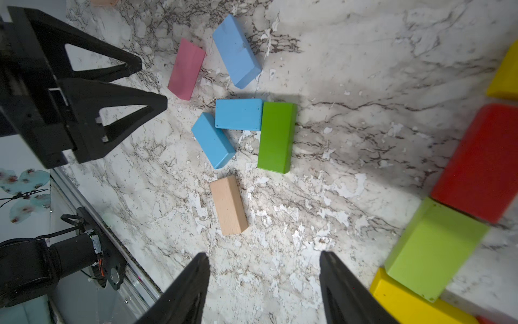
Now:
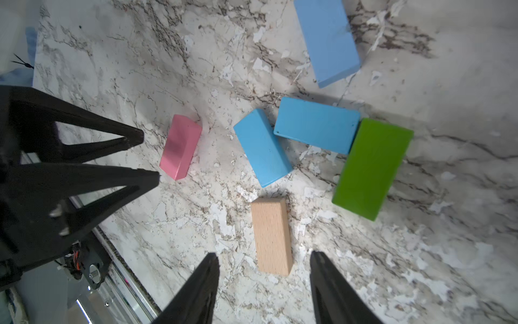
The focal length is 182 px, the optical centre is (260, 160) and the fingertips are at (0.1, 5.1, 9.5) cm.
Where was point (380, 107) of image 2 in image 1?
[278, 93]
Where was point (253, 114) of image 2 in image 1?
[201, 116]
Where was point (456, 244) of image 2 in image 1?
[344, 179]
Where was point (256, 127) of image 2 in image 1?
[205, 126]
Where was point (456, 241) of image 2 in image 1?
[343, 177]
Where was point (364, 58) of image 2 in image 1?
[263, 62]
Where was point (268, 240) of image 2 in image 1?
[224, 208]
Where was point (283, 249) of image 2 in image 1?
[234, 212]
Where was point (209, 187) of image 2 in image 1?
[186, 180]
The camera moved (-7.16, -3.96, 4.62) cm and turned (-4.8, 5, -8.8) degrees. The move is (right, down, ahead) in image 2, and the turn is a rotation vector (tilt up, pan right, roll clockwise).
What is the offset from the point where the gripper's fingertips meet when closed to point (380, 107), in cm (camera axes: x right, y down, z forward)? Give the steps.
In image 1: (278, 93)
Lens distortion: small
With the camera's turn undone = (278, 93) rotated by (4.8, -5, 8.8) degrees = (274, 78)
Disparity in x = 274 - 380 = -106 px
Pixels from centre = 274 - 260 = 14 px
Depth = (focal length * move right - pixels from centre * move ahead) / disparity = (182 * (-7.16) - 14 * 4.62) / (-106) = (-1303.12 - 64.68) / (-106) = -1367.8 / (-106) = 12.9 cm
Right of the camera ≈ 8.5 cm
Down from the camera ≈ -3.5 cm
From the fingertips = (right, down, depth) - fingertips = (8.5, -3.5, 12.9) - (0.1, 5.1, 9.5) = (8.4, -8.6, 3.4) cm
Is that point where the fingertips would close? no
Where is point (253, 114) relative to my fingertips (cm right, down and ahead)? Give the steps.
In image 1: (201, 116)
Lens distortion: small
With the camera's turn undone = (201, 116) rotated by (4.8, -5, 8.8) degrees = (190, 87)
Disparity in x = 190 - 253 = -63 px
Pixels from centre = 190 - 260 = -70 px
Depth = (focal length * move right - pixels from centre * move ahead) / disparity = (182 * (-7.16) - (-70) * 4.62) / (-63) = (-1303.12 - (-323.4)) / (-63) = -979.72 / (-63) = 15.6 cm
Right of the camera ≈ -0.6 cm
Down from the camera ≈ -3.7 cm
From the fingertips = (right, down, depth) - fingertips = (-0.6, -3.7, 15.6) - (0.1, 5.1, 9.5) = (-0.7, -8.8, 6.1) cm
Is that point where the fingertips would close? no
